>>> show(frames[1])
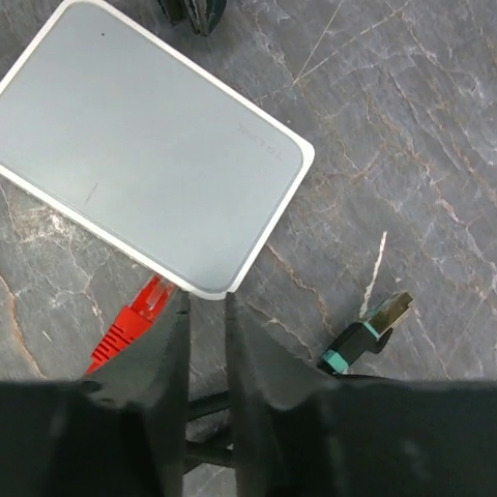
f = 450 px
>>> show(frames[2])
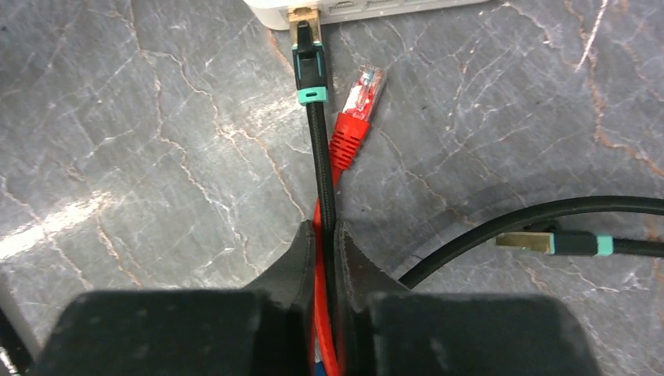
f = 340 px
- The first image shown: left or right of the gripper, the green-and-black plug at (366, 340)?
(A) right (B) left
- A
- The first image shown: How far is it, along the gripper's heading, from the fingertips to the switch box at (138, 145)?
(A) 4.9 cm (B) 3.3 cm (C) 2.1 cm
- A
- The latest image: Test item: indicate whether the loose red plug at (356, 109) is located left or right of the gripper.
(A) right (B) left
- A
